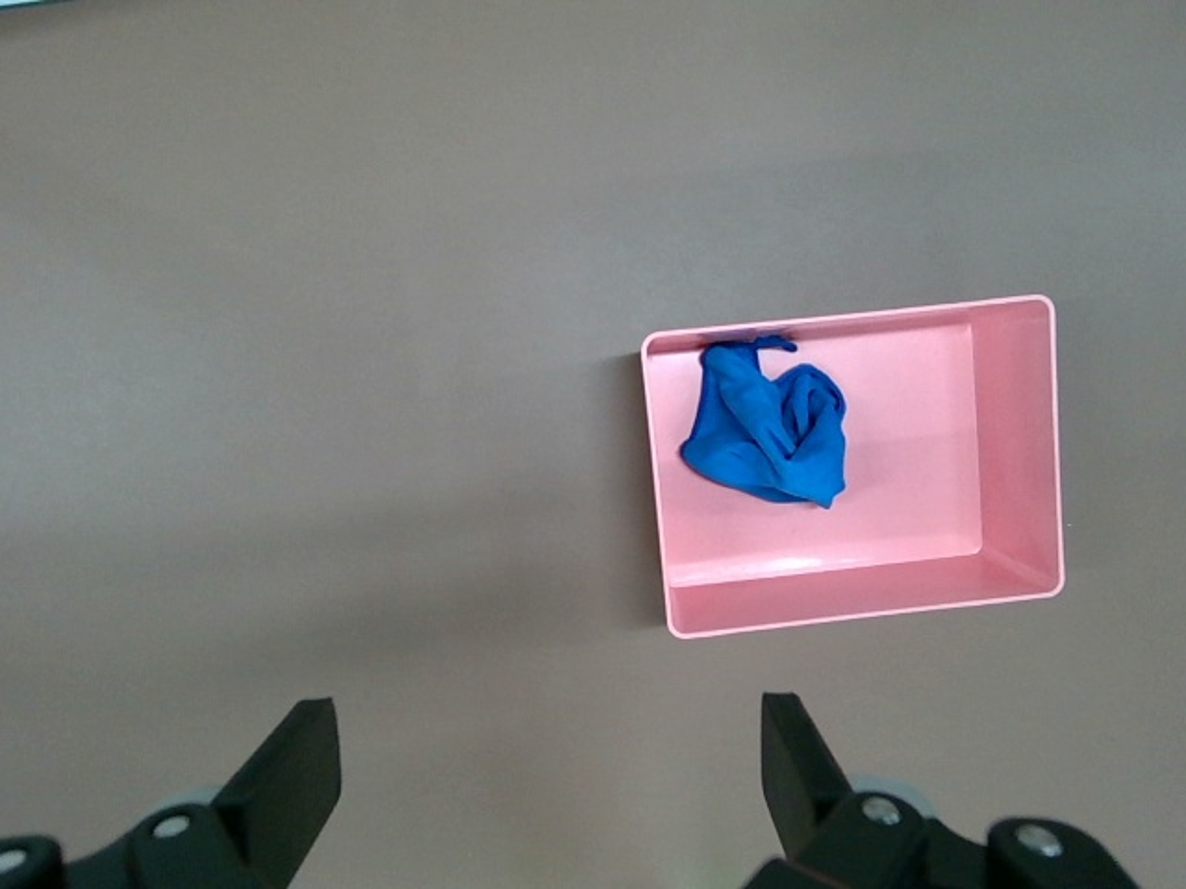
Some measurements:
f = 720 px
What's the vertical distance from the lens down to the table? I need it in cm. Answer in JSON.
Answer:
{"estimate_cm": 64.5}
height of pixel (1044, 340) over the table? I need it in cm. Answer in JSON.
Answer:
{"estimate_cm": 8.5}
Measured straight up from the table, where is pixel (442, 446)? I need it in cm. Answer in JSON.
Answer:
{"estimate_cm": 0.0}
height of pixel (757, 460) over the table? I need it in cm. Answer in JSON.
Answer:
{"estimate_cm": 4.6}
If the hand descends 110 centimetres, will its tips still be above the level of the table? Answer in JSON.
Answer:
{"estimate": false}
